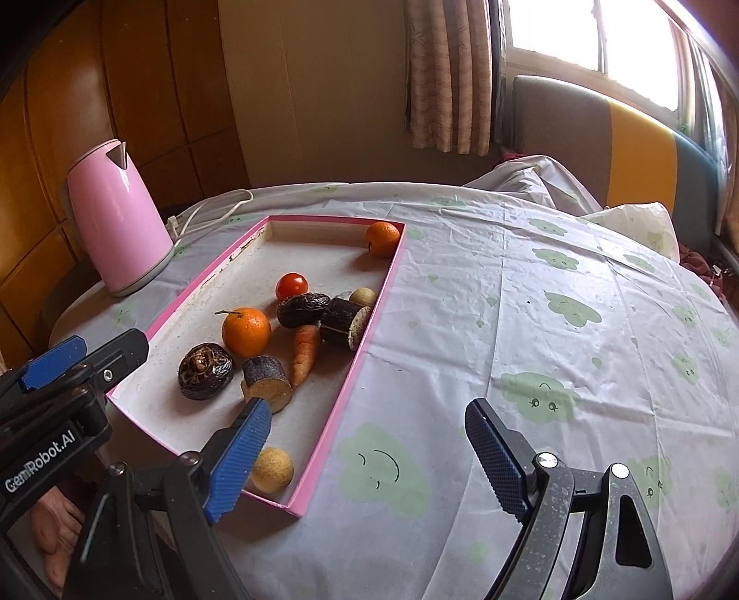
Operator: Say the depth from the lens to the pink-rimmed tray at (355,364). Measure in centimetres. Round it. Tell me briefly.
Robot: I'd say 18 cm.
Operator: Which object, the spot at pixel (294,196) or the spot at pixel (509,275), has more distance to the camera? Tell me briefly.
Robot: The spot at pixel (294,196).
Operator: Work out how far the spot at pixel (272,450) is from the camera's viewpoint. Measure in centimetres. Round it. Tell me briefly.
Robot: Estimated at 14 cm.
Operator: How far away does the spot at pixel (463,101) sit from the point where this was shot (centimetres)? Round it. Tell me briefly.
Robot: It's about 74 cm away.
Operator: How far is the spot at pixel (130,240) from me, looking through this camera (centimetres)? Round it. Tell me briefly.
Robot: Depth: 30 cm.
